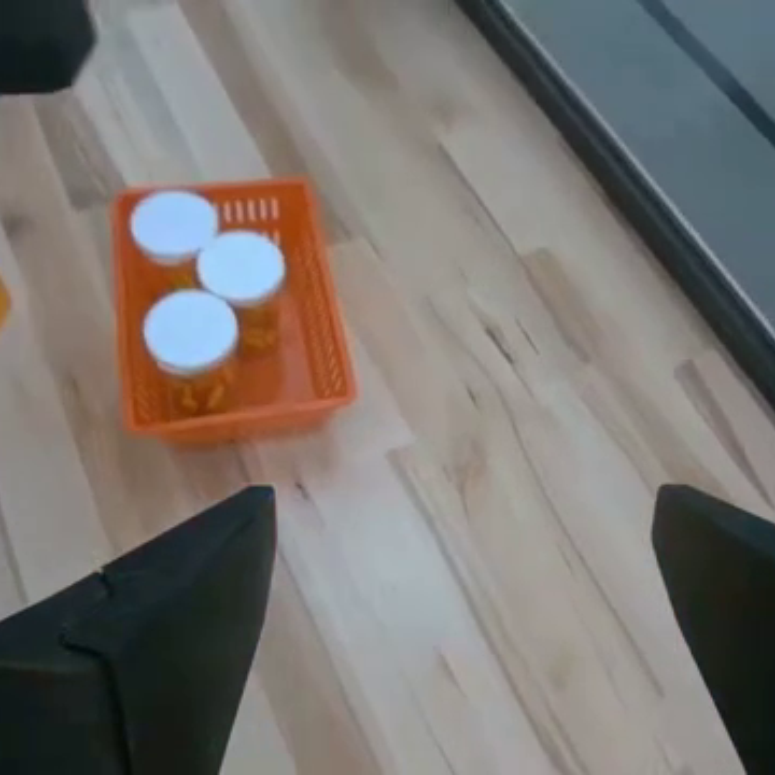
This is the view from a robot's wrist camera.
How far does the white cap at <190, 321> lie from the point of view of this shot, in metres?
0.348 m or so.
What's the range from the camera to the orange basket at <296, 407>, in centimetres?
About 34.8 cm from the camera.
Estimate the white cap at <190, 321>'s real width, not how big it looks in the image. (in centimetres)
Probably around 4.4 cm.
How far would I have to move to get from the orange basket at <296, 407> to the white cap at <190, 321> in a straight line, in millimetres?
The distance is about 68 mm.
